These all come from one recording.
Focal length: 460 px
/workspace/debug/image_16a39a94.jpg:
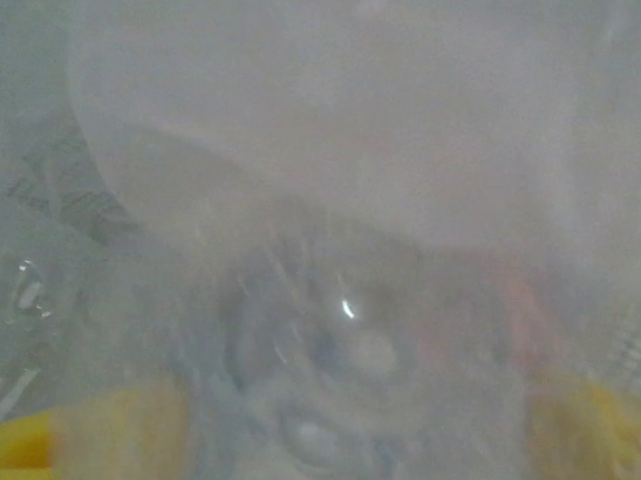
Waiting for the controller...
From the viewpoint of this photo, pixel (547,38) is 14.4 in away.
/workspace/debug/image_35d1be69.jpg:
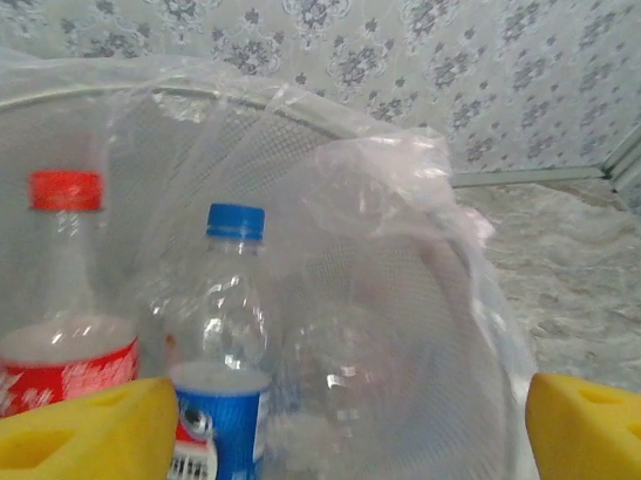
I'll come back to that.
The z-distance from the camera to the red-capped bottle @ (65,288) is 9.0 in.
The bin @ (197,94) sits 8.5 in from the camera.
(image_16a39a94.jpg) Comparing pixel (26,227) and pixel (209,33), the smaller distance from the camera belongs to pixel (26,227).
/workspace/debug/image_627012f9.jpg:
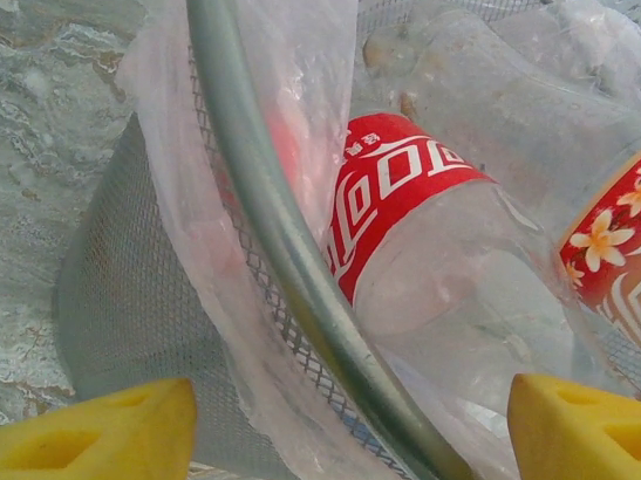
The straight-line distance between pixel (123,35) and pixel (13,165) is 6.1 in.
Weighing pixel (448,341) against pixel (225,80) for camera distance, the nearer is pixel (225,80).
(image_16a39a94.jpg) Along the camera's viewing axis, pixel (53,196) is 10.3 in out.
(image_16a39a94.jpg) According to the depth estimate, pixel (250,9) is 12.3 in from the camera.
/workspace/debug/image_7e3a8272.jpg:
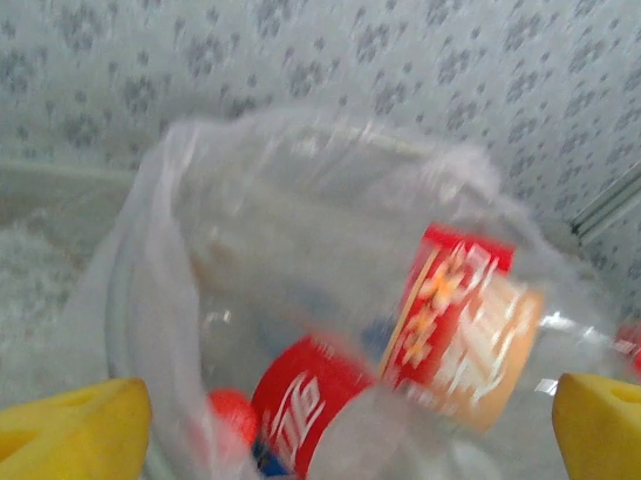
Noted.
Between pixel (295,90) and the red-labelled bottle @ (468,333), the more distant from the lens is pixel (295,90).
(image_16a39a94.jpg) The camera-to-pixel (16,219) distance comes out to 10.0 in.
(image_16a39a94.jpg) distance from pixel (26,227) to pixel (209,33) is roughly 6.4 in
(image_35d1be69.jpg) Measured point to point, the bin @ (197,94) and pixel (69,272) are 4.2 in apart.
